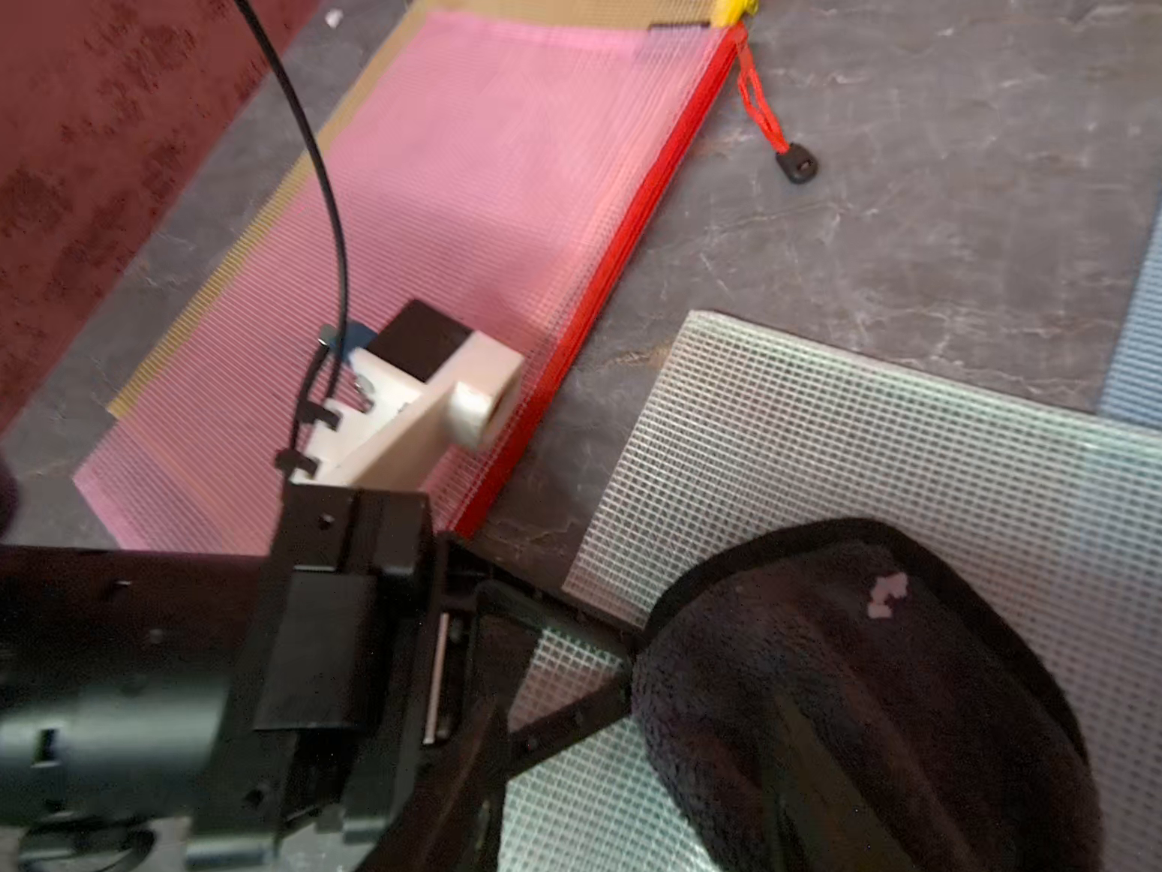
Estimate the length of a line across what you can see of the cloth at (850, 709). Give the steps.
True span ≈ 11.6 cm
Edge pixels: (634, 709), (1070, 709)
Apparent span = 1070 - 634 = 436 px
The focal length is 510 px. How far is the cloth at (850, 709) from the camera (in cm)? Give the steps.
Depth = focal length · true span / apparent span = 510 · 11.6 / 436 = 13.6 cm
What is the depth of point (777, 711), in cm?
9.1
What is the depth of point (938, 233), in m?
0.188
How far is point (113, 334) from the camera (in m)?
0.329
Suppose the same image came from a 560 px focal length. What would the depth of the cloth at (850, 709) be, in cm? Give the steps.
Depth = focal length · true span / apparent span = 560 · 11.6 / 436 = 14.9 cm
